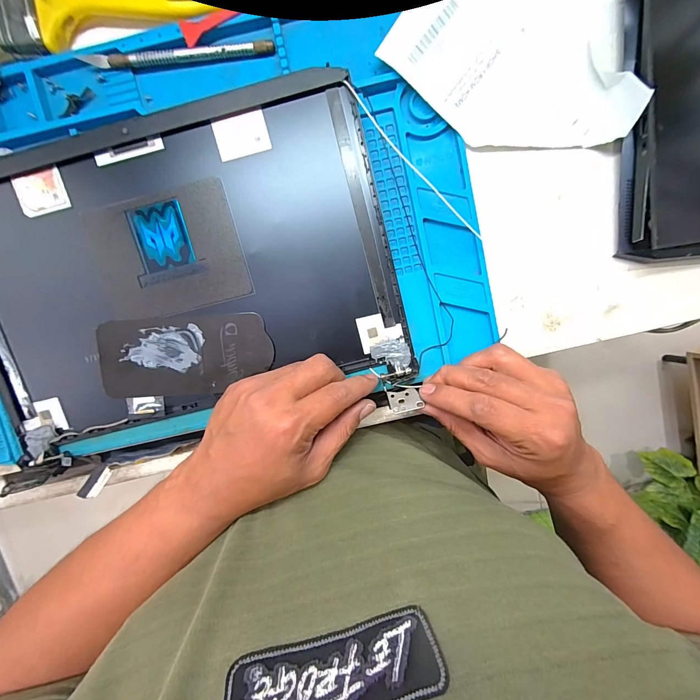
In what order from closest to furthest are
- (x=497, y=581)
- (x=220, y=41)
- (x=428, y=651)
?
(x=428, y=651), (x=497, y=581), (x=220, y=41)

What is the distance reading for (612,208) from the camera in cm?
26.9

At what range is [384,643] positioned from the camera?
15.2cm

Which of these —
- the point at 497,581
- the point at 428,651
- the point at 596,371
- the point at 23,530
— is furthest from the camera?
the point at 23,530

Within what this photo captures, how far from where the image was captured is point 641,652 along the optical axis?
6.02 inches

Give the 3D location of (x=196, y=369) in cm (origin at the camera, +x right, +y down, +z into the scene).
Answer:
(-13.4, 1.7, 28.1)

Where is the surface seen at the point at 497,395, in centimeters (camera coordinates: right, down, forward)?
(10.7, 3.3, 23.2)

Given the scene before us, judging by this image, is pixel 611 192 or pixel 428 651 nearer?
pixel 428 651

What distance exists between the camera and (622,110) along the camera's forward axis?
0.24 m

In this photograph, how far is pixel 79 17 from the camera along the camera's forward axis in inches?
9.96

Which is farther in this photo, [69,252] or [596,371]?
[596,371]

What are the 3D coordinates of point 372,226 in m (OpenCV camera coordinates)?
(0.019, -0.103, 0.267)

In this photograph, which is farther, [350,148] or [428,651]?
[350,148]

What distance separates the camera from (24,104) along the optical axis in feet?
0.87

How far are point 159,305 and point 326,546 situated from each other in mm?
231

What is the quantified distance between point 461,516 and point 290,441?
0.12 m

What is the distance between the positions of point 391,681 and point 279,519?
0.12m

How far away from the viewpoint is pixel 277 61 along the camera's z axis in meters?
0.26

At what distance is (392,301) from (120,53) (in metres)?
0.29

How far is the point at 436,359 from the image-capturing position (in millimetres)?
283

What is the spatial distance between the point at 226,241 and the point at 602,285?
1.067ft

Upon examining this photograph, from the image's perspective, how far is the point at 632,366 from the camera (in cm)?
104.7

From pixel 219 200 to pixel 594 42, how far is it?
12.91 inches
